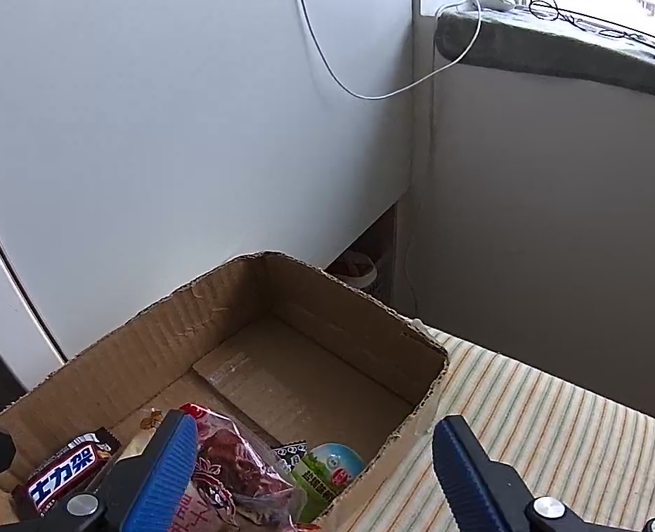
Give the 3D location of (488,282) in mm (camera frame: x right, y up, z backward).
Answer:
(296, -27, -762)

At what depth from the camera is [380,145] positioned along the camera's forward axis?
62.9cm

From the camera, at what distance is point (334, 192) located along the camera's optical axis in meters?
0.563

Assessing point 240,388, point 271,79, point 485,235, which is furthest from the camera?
point 485,235

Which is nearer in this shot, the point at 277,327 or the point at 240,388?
the point at 240,388

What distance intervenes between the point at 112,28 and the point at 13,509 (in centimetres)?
32.6

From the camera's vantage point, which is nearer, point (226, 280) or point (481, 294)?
point (226, 280)

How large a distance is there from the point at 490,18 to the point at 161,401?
0.642 meters

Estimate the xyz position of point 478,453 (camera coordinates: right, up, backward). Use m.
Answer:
(0.035, -0.042, -0.089)

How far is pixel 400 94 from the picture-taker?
2.061 ft

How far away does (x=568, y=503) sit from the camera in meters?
0.202

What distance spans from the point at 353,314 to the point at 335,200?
32.1 cm

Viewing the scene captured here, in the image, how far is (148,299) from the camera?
354 millimetres

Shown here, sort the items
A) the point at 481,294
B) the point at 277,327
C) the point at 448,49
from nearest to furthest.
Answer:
1. the point at 277,327
2. the point at 448,49
3. the point at 481,294

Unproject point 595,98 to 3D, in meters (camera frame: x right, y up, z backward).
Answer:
(0.374, 0.244, -0.490)

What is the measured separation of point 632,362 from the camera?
2.066 ft

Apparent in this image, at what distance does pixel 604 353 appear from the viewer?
662 millimetres

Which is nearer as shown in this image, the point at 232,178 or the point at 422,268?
the point at 232,178

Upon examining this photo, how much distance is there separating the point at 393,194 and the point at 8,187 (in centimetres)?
59.8

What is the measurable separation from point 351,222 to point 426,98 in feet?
0.809

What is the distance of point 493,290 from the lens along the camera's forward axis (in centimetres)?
76.5

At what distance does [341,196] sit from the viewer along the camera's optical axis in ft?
1.913

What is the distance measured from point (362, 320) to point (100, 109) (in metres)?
0.232
